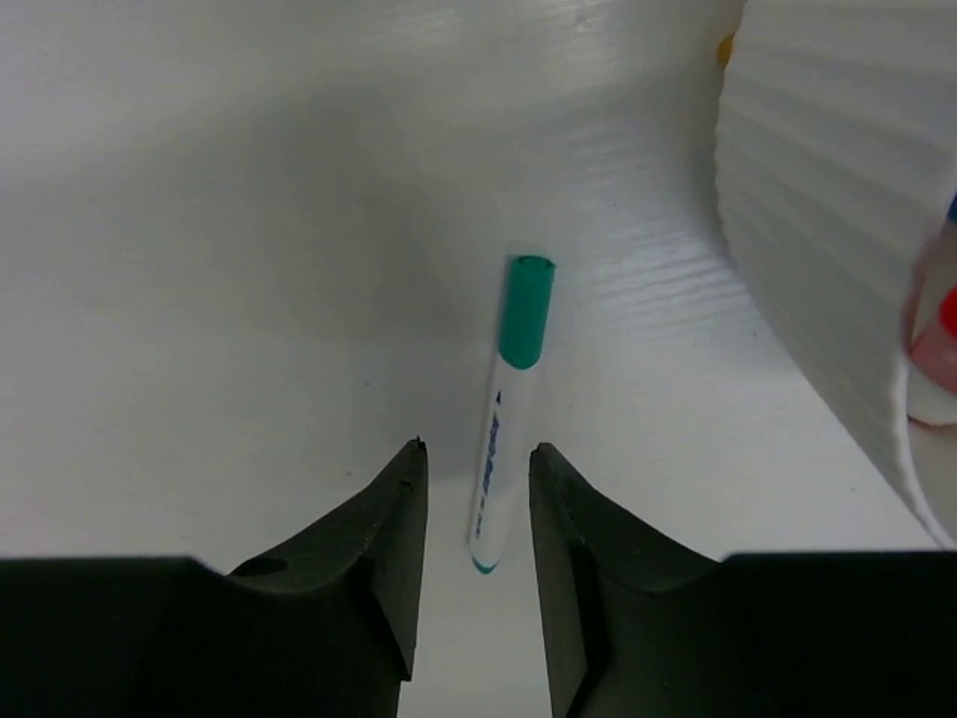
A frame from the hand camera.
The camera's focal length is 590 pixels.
how much further does the gripper need to advance to be level with the teal cap seen at (530,272)
Reply in plain English.
The teal cap seen at (530,272) is 1.6 inches ahead.
Is the teal cap seen at (530,272) further left than the gripper is?
no
